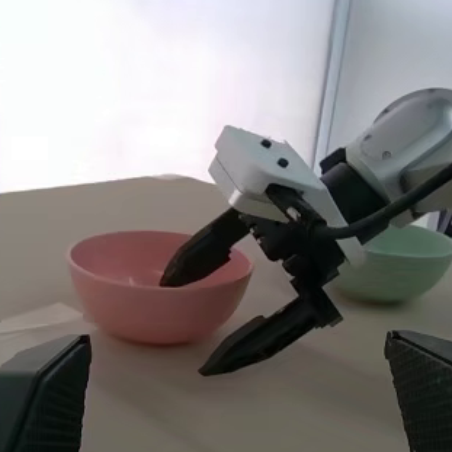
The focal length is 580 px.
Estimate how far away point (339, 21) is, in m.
1.241
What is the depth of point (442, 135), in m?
0.317
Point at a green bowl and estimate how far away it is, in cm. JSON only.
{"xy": [409, 259], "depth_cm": 47.2}
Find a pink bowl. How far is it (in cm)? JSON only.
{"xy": [118, 269], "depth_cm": 46.0}
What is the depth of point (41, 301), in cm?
45.9
